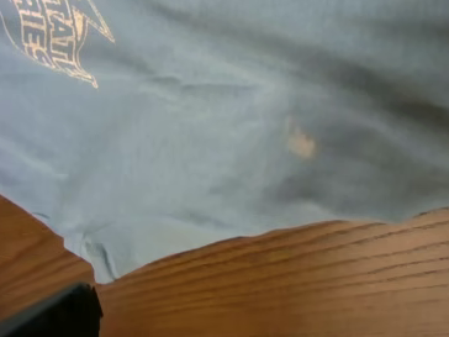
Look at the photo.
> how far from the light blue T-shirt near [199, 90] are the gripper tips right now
5.5 in
